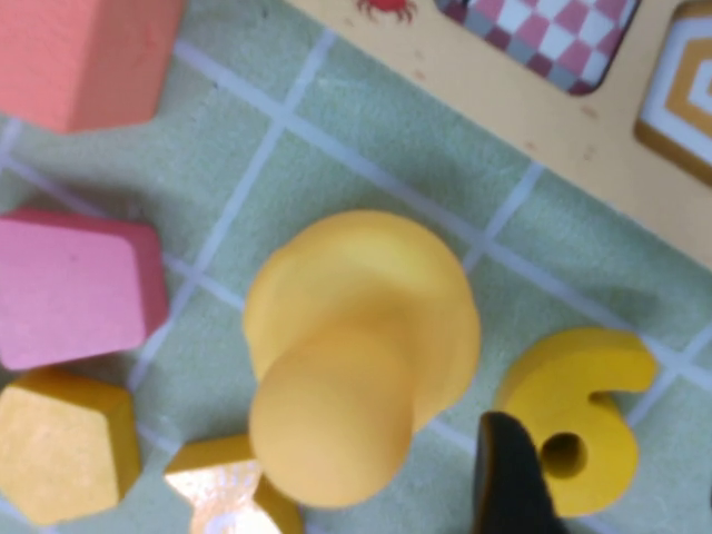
[INFO] width of the rounded rubber duck: 1.9 inches
